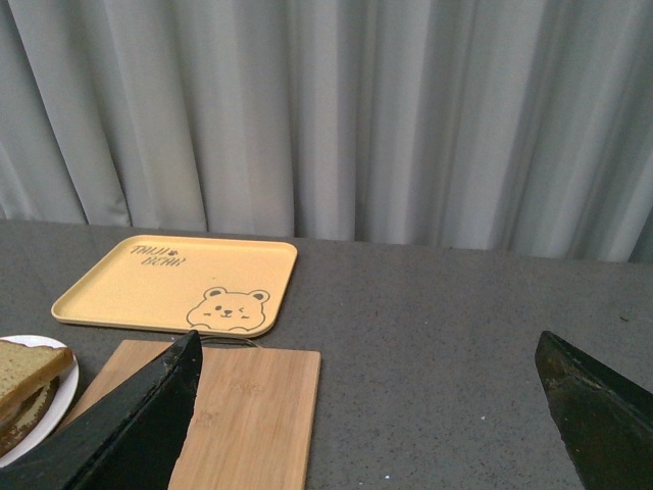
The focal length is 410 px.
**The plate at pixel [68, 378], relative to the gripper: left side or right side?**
left

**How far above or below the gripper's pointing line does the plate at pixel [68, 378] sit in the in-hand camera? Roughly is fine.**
26 cm down

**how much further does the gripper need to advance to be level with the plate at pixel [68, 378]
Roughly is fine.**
approx. 22 cm

